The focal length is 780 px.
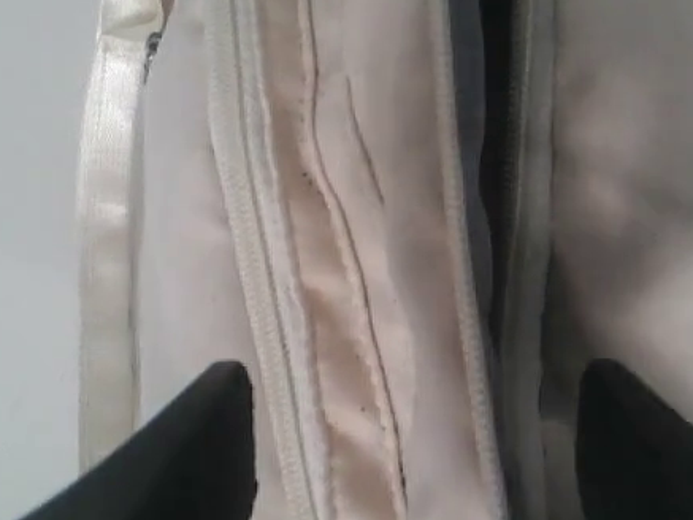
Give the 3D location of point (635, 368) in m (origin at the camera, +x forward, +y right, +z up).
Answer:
(0.122, 0.046, -0.017)

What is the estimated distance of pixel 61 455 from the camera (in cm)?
29.1

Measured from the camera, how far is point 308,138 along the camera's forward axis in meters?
0.153

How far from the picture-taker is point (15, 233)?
30.8cm

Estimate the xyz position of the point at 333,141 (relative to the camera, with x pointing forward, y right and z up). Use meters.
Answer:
(0.150, -0.002, 0.023)

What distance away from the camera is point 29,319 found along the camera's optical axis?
30.2 centimetres

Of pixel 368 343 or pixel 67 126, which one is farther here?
pixel 67 126

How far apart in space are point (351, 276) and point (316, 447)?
32mm

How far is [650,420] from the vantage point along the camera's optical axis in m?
0.097

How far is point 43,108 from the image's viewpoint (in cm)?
31.0

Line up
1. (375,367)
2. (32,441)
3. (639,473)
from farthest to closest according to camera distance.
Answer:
(32,441)
(375,367)
(639,473)

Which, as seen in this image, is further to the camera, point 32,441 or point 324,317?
point 32,441

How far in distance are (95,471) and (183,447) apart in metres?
0.012

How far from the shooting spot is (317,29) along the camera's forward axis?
0.511 ft

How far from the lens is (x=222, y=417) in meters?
0.115
